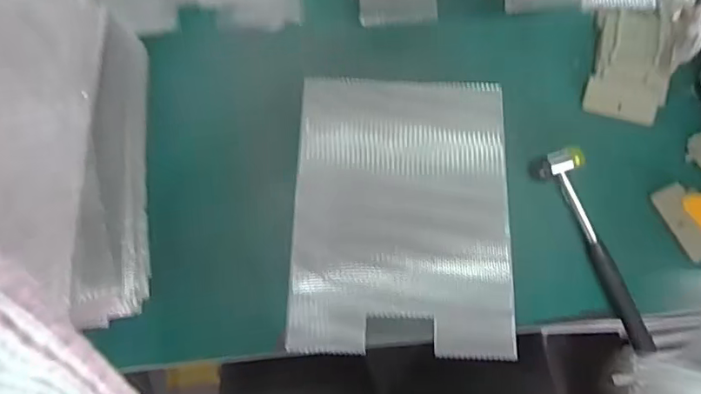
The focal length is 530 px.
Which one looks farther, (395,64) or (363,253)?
(395,64)

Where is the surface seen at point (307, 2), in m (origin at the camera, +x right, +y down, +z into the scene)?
(-0.057, -0.260, 0.709)

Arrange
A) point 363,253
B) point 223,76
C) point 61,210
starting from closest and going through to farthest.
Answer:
point 61,210
point 363,253
point 223,76

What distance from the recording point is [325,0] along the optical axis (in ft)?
2.339

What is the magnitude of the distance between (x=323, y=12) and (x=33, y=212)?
43.2 cm

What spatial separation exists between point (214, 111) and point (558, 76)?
1.496ft

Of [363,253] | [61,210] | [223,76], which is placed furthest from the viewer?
[223,76]

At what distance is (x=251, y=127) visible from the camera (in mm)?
701

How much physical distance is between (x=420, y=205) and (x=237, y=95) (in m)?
0.280

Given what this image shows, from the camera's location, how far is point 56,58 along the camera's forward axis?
1.692ft

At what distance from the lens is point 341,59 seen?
2.346ft

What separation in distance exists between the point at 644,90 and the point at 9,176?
69.9cm

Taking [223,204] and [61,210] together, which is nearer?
[61,210]

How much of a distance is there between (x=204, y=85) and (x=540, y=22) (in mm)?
444

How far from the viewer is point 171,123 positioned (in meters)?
0.659

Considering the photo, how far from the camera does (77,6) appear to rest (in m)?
0.544

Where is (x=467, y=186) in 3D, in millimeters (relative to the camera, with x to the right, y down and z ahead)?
(136, -12, 616)

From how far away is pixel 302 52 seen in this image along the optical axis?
70.5 centimetres

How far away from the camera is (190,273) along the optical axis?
0.669 m

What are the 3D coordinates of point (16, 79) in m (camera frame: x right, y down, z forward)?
(-0.319, -0.112, 0.507)

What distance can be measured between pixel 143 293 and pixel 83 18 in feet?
0.963

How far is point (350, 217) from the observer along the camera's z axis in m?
0.609

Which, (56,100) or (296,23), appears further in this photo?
(296,23)
